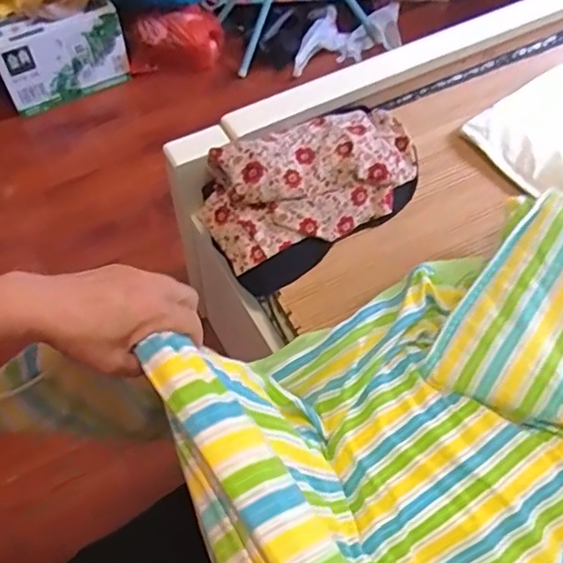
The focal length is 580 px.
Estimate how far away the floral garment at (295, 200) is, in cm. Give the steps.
Edge pixels: (207, 233), (403, 126)
Physical size ~ 32.7 cm
Size in the image = sqrt((403 - 207)**2 + (233 - 126)**2) = 223 px
Depth = focal length * physical size / size in the image = 580 * 32.7 / 223 = 85.0 cm
